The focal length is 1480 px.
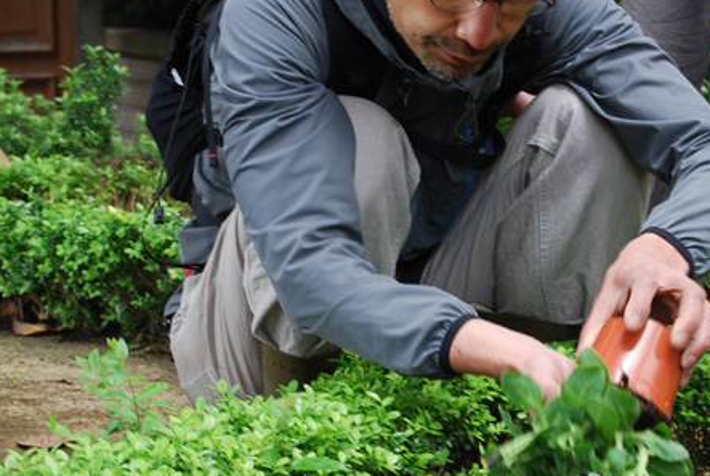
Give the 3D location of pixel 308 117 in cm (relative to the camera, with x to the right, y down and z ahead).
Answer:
(-8, -20, 252)

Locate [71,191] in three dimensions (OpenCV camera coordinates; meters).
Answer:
(-0.98, -0.16, 5.22)

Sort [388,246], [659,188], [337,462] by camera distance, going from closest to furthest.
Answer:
[337,462] < [388,246] < [659,188]

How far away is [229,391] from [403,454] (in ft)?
1.06

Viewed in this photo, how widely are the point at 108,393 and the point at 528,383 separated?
0.72m

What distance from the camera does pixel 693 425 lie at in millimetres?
2618

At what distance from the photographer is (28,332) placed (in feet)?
14.6

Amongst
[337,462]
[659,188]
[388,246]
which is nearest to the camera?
[337,462]

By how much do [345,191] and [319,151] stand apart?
80 mm

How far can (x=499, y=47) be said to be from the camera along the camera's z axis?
8.53 ft

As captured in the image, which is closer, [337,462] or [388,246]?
[337,462]

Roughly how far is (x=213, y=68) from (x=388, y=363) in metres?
0.70

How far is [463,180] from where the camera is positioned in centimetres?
293

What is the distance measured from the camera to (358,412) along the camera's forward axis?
7.88 ft

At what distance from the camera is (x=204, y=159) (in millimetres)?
2996

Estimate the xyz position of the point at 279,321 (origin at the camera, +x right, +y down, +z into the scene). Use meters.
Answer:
(-0.14, 0.15, 2.74)

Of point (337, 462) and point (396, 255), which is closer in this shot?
point (337, 462)

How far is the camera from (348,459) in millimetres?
2280

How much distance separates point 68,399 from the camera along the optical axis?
12.2 feet

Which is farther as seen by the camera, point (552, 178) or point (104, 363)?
point (552, 178)

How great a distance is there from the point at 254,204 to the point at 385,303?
314mm

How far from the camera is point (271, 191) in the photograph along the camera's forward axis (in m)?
2.46

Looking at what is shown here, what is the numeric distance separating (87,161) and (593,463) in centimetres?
404
